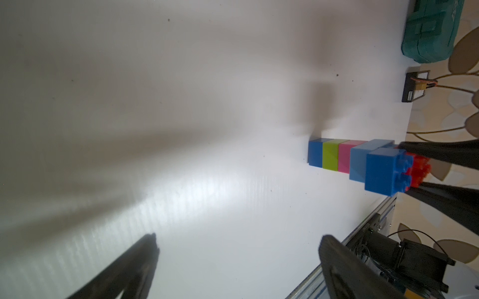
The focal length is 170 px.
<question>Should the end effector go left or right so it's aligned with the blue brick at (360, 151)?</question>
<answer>right</answer>
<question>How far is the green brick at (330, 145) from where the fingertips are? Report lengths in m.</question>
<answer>0.161 metres</answer>
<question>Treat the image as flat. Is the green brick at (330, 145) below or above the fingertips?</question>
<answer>above</answer>
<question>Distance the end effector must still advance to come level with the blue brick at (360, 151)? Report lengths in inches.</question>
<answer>3.3 inches</answer>
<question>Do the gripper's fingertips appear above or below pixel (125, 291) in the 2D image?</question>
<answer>above</answer>
